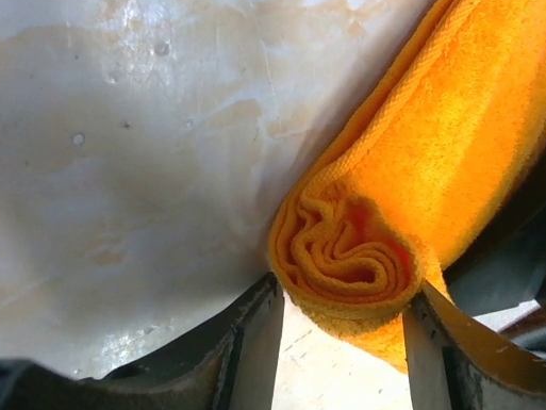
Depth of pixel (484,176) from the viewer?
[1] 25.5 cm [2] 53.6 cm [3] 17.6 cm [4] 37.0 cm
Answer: 3
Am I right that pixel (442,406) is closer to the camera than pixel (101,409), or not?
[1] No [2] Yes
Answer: 1
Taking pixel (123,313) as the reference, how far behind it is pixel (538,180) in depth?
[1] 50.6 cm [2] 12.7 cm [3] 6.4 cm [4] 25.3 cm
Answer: 3
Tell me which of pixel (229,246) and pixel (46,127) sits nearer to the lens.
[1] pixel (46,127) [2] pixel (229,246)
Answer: 1
